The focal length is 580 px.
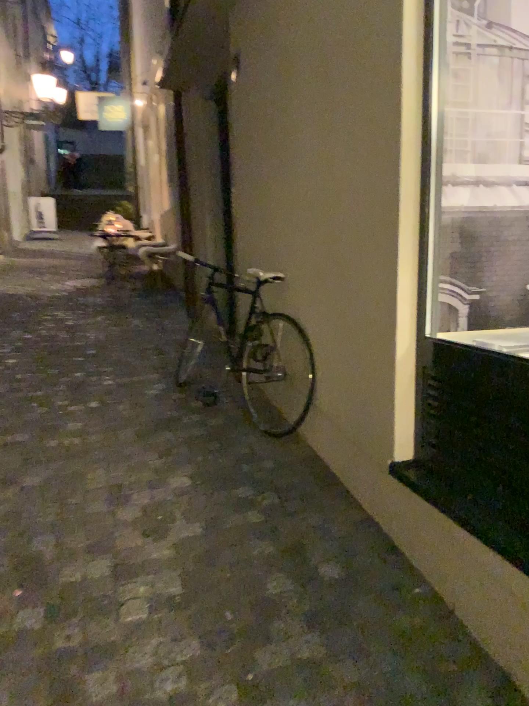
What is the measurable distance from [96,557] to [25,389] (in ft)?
6.90

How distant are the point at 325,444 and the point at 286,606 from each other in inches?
37.0

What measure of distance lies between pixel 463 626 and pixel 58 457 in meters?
2.04

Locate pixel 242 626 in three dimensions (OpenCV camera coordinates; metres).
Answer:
(-0.06, 0.85, 1.78)

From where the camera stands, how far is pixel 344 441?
2488 millimetres

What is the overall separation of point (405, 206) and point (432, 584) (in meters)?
1.23

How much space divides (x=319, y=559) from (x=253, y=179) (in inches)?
89.5

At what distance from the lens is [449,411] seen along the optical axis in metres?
1.81

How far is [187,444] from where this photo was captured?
10.1 feet

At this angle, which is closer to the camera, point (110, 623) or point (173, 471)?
point (110, 623)

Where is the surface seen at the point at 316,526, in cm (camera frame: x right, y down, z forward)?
(21, 71, 229)

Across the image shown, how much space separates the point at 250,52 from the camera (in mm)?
3447

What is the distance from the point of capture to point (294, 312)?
2.97 m

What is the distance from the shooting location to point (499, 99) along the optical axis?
6.64 feet

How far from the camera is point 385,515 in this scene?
85.4 inches

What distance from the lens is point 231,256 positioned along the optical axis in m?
4.28

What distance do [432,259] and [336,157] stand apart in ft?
2.11

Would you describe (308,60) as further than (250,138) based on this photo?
No

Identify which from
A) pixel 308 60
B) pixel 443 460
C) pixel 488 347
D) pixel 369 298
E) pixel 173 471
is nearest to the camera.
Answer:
pixel 488 347

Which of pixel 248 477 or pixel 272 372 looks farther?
pixel 272 372

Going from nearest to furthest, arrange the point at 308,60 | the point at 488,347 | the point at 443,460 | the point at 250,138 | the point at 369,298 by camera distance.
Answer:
the point at 488,347 < the point at 443,460 < the point at 369,298 < the point at 308,60 < the point at 250,138

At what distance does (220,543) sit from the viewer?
2.21m

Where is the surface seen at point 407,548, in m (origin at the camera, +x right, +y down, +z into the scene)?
(0.50, 0.70, 2.02)
